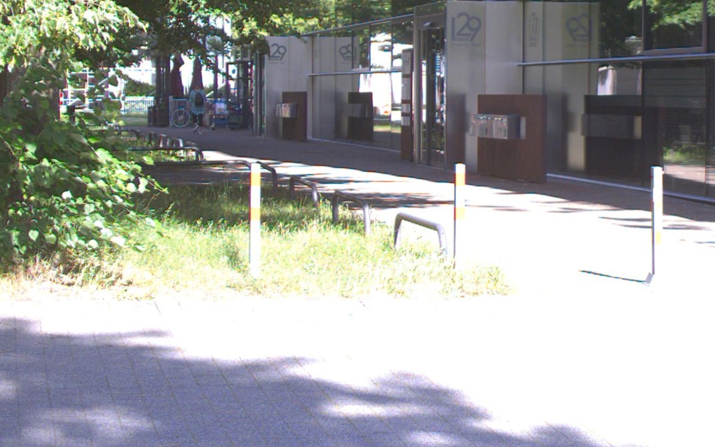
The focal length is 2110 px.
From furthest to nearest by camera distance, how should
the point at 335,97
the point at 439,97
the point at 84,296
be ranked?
the point at 335,97 > the point at 439,97 > the point at 84,296

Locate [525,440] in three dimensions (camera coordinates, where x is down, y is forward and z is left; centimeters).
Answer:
(104, 1018, -81)

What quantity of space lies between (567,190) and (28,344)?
15.4 metres

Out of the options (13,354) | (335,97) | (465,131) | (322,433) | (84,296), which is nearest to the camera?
(322,433)

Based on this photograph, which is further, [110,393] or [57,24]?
[57,24]

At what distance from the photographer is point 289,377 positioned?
1185 cm

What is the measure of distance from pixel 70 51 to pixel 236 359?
212 centimetres

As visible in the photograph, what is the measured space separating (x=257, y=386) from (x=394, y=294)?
3.96 metres

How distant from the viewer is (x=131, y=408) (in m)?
10.8

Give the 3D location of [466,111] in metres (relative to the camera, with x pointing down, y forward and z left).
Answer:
(-1.76, 33.26, -1.72)

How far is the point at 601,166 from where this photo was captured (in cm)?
3335

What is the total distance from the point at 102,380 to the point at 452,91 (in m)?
23.8

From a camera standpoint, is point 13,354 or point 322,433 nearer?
point 322,433

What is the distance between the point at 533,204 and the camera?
2507 centimetres

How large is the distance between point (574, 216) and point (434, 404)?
12.5 meters

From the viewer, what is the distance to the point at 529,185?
28.6 m

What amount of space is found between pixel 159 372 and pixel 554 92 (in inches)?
865

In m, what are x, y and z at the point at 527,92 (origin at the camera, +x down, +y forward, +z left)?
(-2.05, 33.31, -2.69)

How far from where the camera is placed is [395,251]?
18.3 metres

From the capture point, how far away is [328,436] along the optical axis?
10211 mm

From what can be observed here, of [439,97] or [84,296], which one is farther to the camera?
[439,97]

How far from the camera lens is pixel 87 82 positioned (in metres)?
13.0

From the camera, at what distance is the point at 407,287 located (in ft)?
51.0
